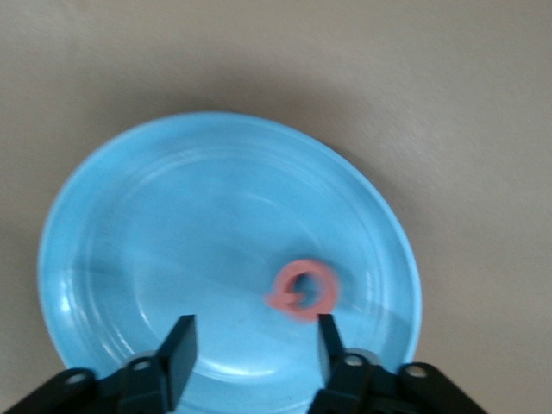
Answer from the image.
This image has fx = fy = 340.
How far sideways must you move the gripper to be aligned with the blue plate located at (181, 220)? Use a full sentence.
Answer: With respect to the gripper tips, the lateral displacement of the blue plate located at (181, 220) is 4.1cm to the left.
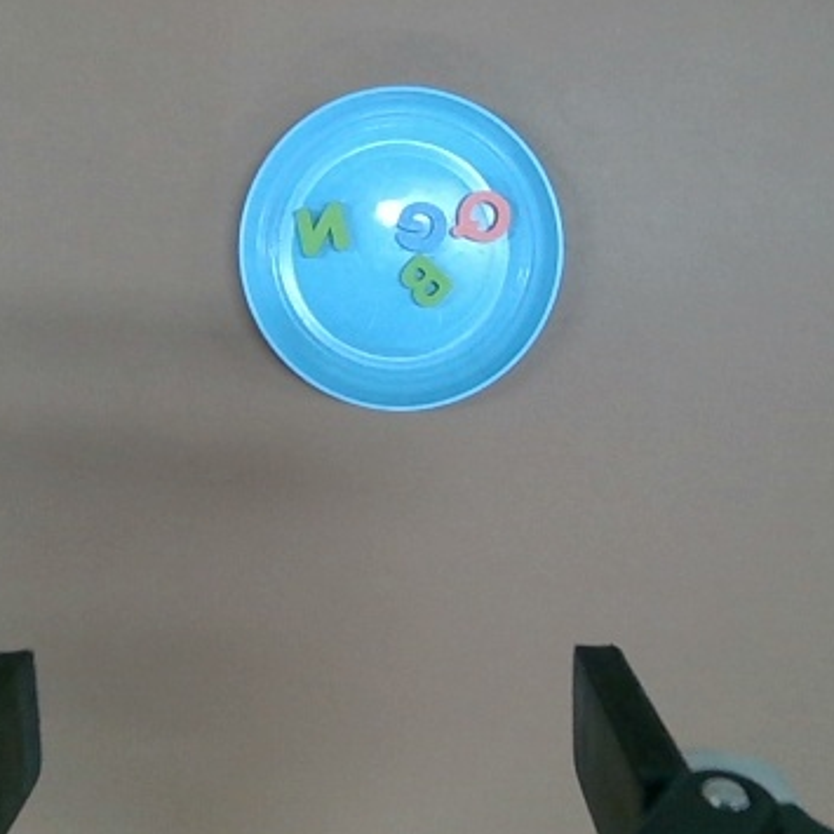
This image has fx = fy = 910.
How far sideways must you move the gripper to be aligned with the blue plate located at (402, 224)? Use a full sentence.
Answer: With respect to the gripper tips, the lateral displacement of the blue plate located at (402, 224) is 3.8cm to the right.
